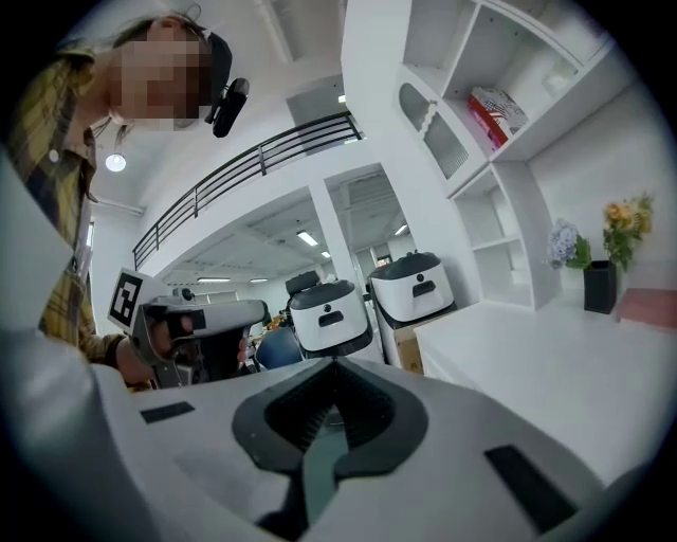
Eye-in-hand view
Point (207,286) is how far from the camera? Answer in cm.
429.4 cm.
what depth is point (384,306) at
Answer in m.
1.093 m.
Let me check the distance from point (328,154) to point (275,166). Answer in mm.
900 mm.
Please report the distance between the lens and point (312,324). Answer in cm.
99.4 cm.
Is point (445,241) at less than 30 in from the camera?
No.
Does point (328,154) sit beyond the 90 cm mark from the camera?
Yes.
